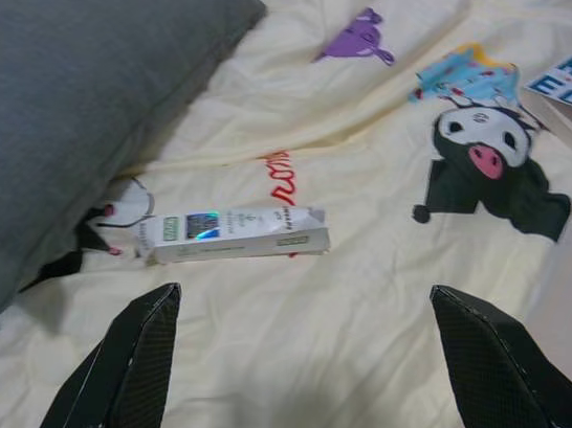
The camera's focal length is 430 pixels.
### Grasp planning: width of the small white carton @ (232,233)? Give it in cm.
3.7 cm

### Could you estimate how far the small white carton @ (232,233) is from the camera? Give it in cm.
31.2 cm

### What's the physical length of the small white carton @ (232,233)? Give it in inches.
5.6 in

